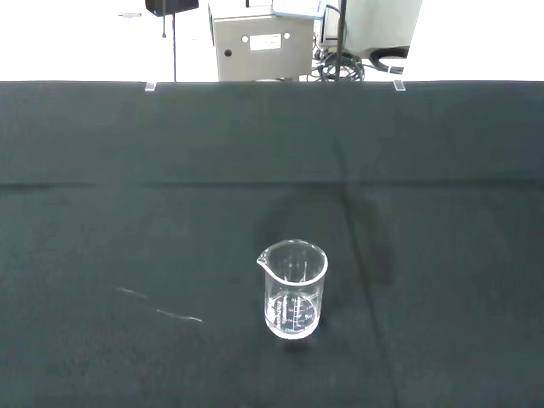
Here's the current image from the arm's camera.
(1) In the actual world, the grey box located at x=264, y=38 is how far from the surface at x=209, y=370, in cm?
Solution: 161.8 centimeters.
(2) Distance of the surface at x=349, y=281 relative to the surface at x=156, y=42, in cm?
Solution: 235.8 centimeters.
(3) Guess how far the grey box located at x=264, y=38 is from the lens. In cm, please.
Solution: 196.4 centimeters.
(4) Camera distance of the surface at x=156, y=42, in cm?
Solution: 270.5 centimeters.
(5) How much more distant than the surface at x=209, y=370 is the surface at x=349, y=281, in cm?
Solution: 9.9 centimeters.
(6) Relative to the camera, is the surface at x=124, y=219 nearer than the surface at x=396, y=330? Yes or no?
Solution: No.
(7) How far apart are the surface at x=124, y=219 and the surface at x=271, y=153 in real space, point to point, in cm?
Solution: 27.0 centimeters.
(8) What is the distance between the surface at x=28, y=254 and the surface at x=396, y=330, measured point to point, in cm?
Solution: 47.8 centimeters.
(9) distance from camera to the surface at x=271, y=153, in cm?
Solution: 87.5 centimeters.
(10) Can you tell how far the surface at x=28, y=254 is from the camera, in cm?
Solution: 68.7 centimeters.
